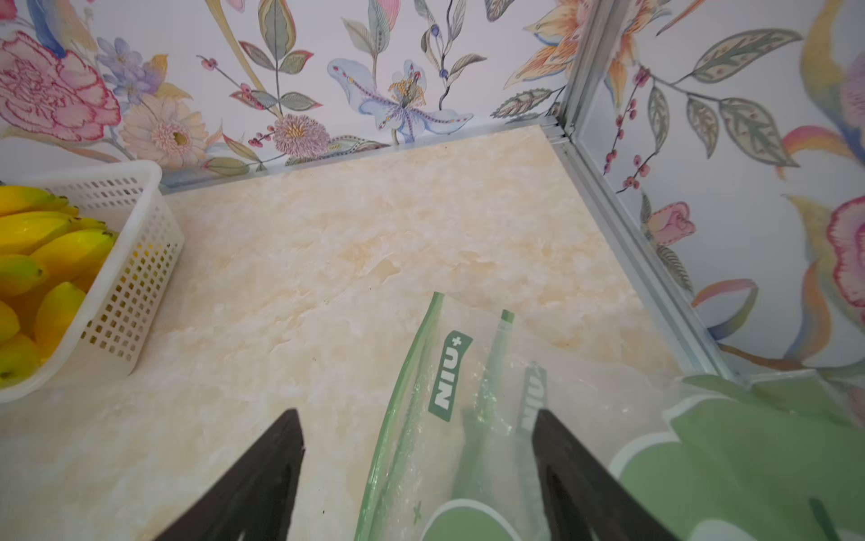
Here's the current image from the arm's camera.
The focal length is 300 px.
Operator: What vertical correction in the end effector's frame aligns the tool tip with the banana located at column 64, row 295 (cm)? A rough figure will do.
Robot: Down by 8 cm.
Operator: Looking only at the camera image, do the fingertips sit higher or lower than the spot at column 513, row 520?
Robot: Higher.
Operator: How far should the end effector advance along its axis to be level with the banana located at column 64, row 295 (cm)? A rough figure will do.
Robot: Approx. 19 cm.
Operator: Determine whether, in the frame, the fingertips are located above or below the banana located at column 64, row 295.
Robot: Below.
